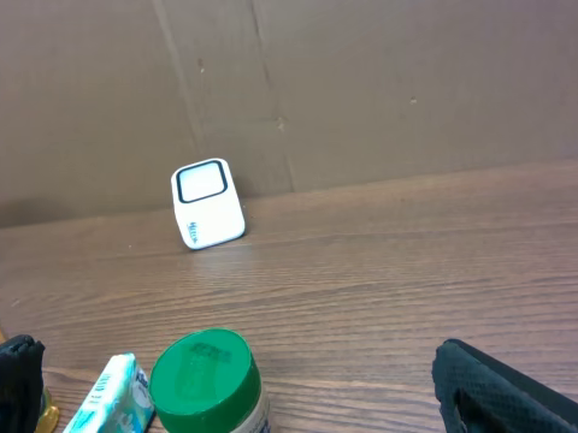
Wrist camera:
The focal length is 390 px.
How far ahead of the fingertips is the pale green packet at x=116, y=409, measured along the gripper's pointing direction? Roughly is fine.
0.12 meters
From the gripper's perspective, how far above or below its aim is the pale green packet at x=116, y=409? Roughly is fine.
0.17 meters down
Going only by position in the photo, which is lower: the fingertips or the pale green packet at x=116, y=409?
the pale green packet at x=116, y=409
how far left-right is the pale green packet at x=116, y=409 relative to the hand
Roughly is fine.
0.09 meters to the left
